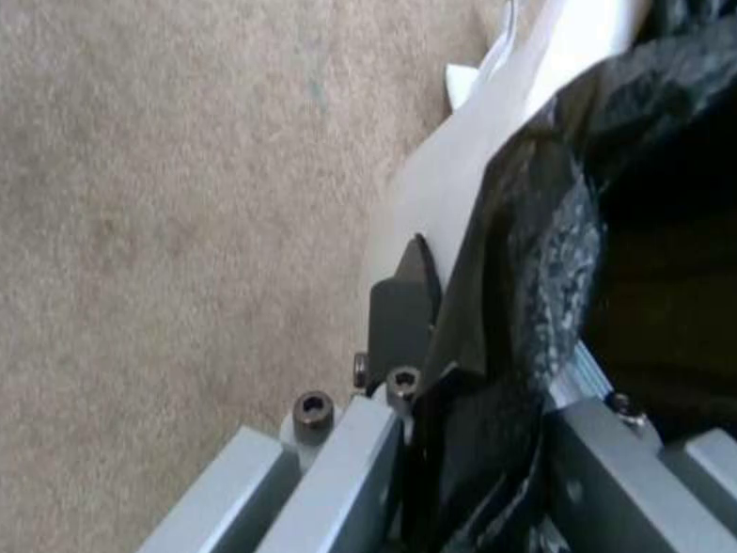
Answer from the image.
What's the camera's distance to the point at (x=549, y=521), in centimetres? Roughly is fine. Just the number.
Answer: 9
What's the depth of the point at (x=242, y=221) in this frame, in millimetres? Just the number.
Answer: 378
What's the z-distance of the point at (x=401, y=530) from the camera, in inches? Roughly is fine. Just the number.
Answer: 4
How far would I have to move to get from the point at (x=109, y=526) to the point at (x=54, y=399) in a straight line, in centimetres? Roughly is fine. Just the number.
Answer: 7
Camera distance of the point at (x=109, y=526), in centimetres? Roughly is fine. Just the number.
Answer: 29
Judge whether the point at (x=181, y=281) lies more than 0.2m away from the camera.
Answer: yes
